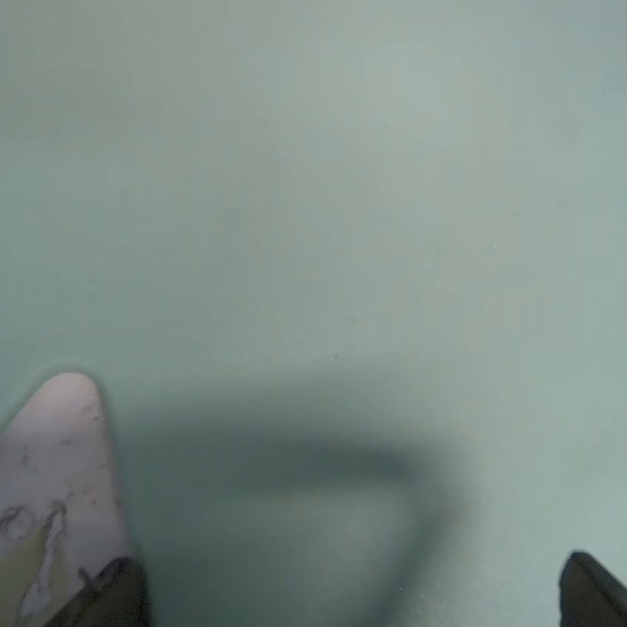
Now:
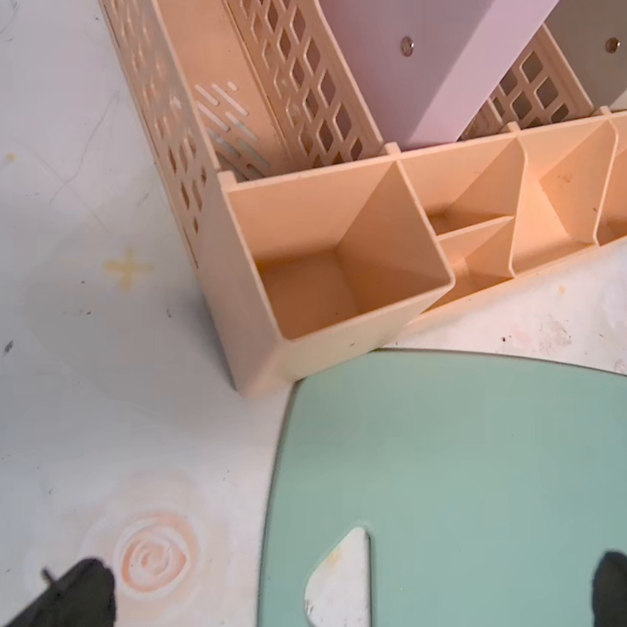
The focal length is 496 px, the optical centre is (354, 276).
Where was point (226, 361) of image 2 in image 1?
out of view
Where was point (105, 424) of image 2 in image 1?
out of view
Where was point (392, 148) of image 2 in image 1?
out of view
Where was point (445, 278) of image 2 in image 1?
out of view
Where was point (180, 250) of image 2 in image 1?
out of view
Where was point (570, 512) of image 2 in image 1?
[539, 190]
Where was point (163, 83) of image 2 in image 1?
out of view
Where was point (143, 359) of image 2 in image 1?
out of view
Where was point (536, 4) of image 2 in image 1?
out of view
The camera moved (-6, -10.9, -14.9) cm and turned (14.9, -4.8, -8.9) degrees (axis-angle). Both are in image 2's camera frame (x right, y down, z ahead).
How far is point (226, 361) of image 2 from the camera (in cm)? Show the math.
In image 1: out of view, so can't triangulate
Depth ≈ 26.3 cm
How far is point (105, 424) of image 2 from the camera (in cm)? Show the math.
In image 1: out of view, so can't triangulate
Depth ≈ 23.4 cm
